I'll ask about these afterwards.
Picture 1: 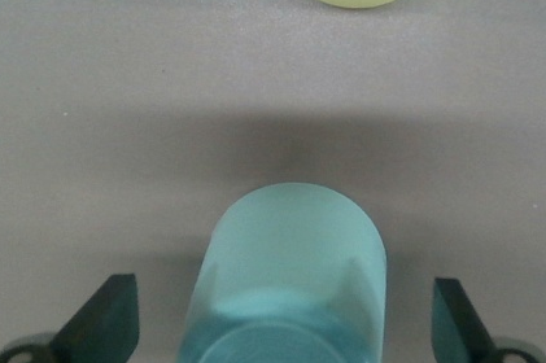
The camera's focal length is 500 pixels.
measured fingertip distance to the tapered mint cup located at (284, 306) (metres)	0.03
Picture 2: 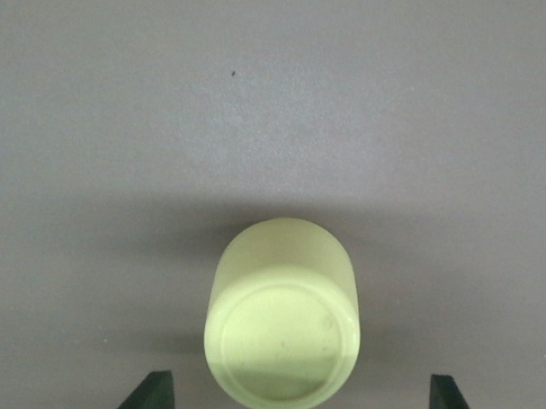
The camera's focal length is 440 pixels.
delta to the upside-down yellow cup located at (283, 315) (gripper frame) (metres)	left 0.01, up 0.03, back 0.01
